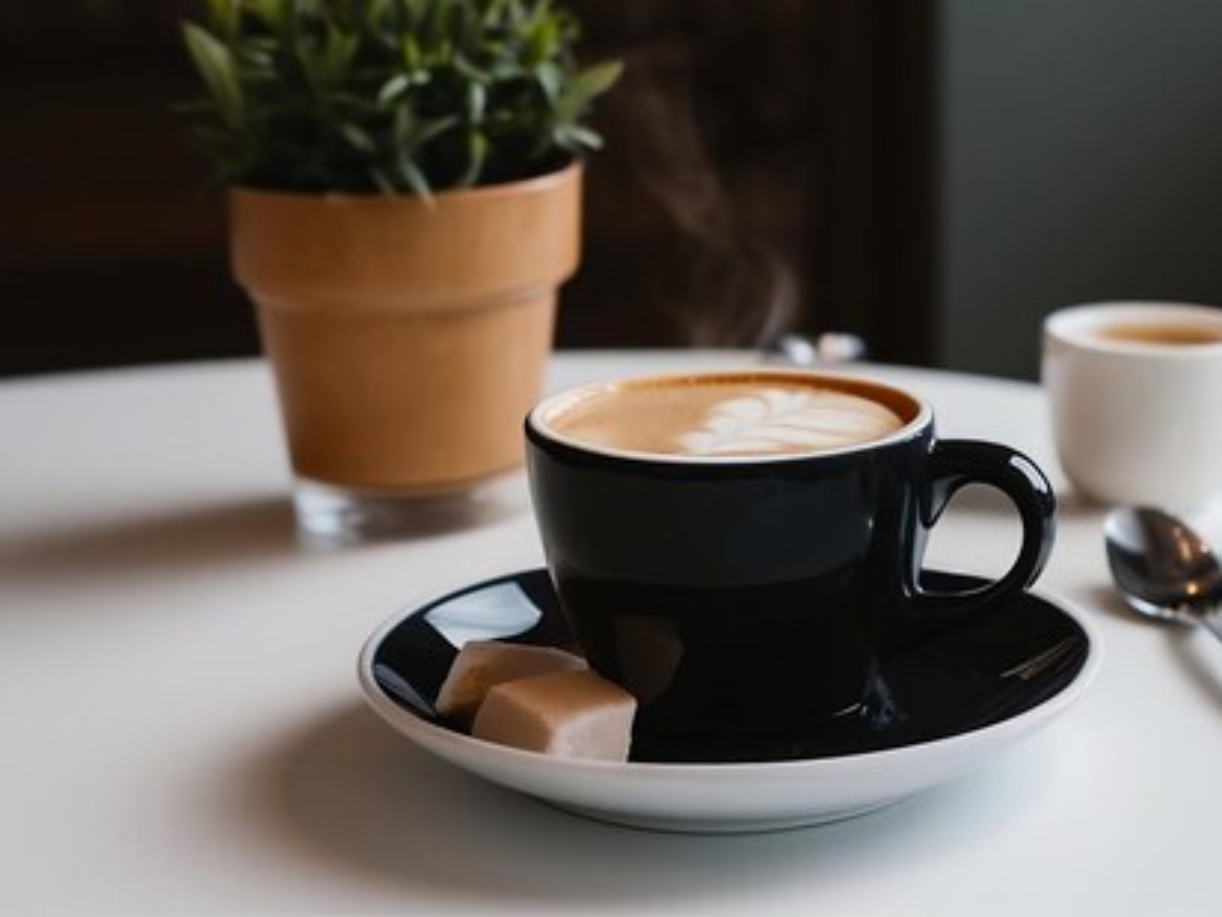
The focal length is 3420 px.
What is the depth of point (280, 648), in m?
0.79
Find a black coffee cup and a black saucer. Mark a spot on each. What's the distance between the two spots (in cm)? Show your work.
Black coffee cup: pixel (763, 556), depth ~ 69.0 cm
Black saucer: pixel (894, 719), depth ~ 70.6 cm
Offset across the image ~ 4.3 cm
Depth offset = 70.6 - 69.0 = 1.6 cm
Total distance = sqrt(offset across the image**2 + depth offset**2) = sqrt(4.3**2 + 1.6**2) = 4.6 cm
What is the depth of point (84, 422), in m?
0.98
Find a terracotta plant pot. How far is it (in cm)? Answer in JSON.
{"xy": [407, 324], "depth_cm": 86.1}
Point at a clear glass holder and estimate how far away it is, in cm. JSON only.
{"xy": [398, 511], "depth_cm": 87.6}
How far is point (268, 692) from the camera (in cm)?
75.7
